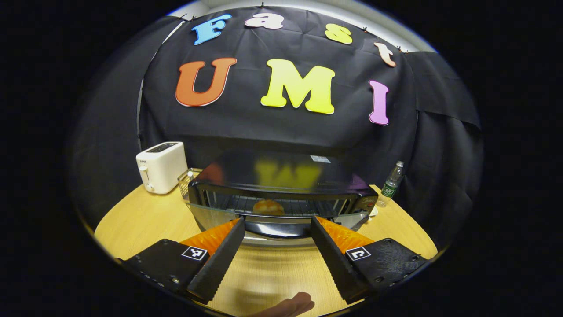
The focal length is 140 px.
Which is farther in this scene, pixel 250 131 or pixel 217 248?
pixel 250 131

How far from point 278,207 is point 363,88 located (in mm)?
730

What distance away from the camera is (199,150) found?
1.758ft

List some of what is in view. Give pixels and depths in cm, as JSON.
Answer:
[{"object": "electric oven", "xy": [281, 187], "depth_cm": 19.5}, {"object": "bread roll", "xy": [268, 207], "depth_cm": 27.1}]

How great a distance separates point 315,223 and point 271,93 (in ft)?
1.811

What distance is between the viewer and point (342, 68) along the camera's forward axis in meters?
0.514

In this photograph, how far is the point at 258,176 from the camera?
219 millimetres

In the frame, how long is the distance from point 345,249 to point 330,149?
57.1cm

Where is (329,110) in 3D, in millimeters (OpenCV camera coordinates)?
(220, -253, 557)

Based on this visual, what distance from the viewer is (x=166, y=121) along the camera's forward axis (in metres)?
0.473

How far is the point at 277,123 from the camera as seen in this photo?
547mm

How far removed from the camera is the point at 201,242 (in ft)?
0.261

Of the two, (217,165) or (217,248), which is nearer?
(217,248)

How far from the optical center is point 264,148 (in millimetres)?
563

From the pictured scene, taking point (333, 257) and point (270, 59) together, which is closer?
point (333, 257)

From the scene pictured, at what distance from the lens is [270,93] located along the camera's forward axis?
516 mm

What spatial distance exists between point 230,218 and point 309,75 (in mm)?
657

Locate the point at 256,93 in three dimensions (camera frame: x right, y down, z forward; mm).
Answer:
(-95, -314, 510)
